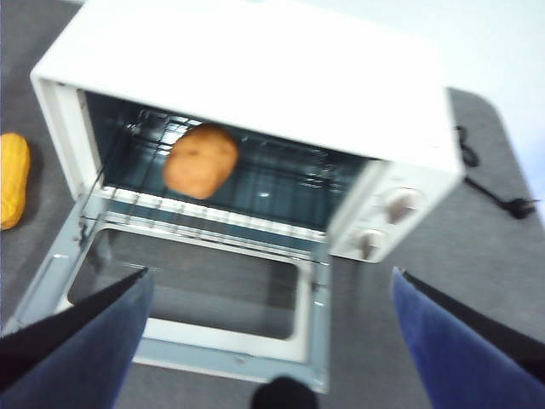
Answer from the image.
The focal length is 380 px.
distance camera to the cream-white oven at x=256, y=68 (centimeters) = 35.1
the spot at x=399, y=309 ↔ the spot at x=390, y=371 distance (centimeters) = 34.5
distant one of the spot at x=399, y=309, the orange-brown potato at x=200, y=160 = orange-brown potato at x=200, y=160
